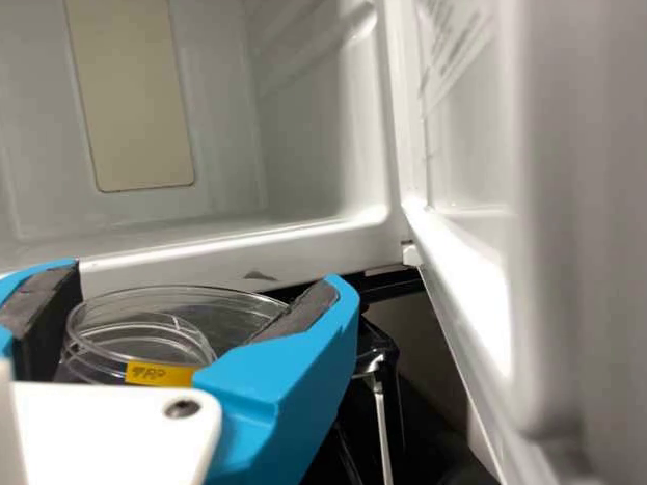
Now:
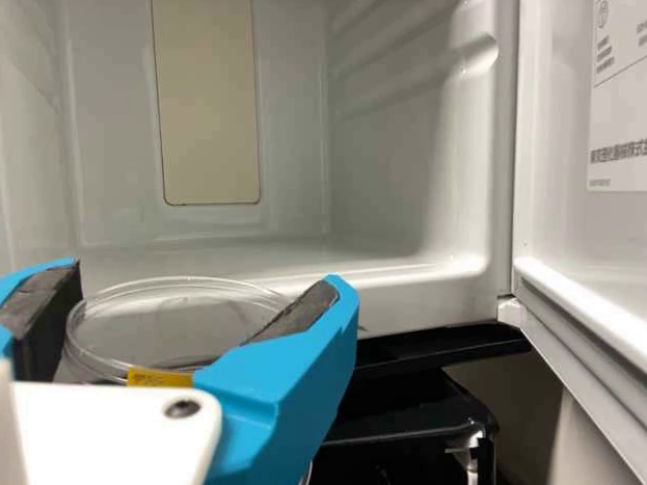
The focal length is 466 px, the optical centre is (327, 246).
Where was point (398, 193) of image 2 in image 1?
[316, 160]
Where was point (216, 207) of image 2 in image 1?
[152, 191]
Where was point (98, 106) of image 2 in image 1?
[20, 101]
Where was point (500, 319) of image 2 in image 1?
[405, 262]
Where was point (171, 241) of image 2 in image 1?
[110, 228]
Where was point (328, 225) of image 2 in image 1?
[265, 201]
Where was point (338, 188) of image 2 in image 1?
[270, 163]
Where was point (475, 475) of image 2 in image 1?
[381, 396]
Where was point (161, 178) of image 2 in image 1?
[92, 167]
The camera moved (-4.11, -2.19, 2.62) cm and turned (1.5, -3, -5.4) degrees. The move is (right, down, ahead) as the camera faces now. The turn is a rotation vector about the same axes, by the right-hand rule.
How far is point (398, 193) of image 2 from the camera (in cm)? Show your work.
Match in image 1: (316, 160)
Lens distortion: small
Corrected for the turn = (316, 160) rotated by (-1.5, 3, 5.4) degrees = (348, 173)
Parallax in x = 348 − 398 = -50 px
Pixels from centre = 348 − 327 = 21 px
Depth = (focal length × move right − pixels from centre × move ahead) ÷ parallax = (466 × (-4.11) − 21 × 2.62) ÷ (-50) = (-1915.26 − 55.02) ÷ (-50) = -1970.28 ÷ (-50) = 39.4 cm
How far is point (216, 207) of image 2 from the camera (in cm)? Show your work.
Match in image 1: (152, 191)
Lens distortion: small
Corrected for the turn = (152, 191) rotated by (-1.5, 3, 5.4) degrees = (185, 189)
Parallax in x = 185 − 216 = -31 px
Pixels from centre = 185 − 327 = -142 px
Depth = (focal length × move right − pixels from centre × move ahead) ÷ parallax = (466 × (-4.11) − (-142) × 2.62) ÷ (-31) = (-1915.26 − (-372.04)) ÷ (-31) = -1543.22 ÷ (-31) = 49.8 cm
